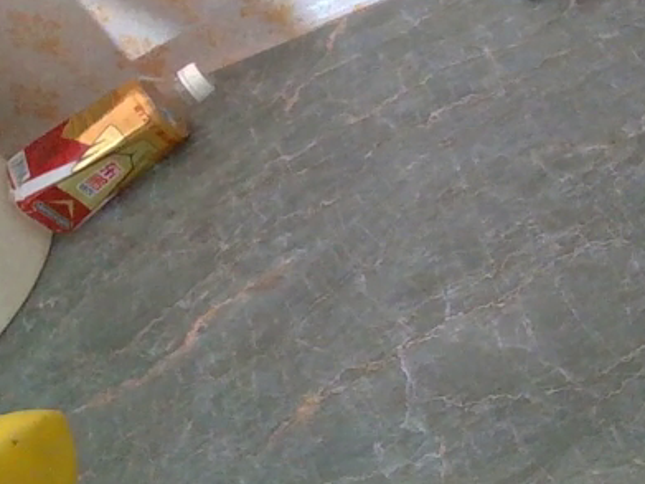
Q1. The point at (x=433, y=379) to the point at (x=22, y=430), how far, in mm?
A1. 270 millimetres

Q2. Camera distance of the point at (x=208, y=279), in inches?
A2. 18.3 inches

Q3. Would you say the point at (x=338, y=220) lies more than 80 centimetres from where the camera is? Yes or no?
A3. no

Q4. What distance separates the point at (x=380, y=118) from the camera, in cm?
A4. 46.2 centimetres

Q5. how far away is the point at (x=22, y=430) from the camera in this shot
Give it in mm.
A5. 89 millimetres

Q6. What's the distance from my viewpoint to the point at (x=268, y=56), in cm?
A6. 58.0 centimetres

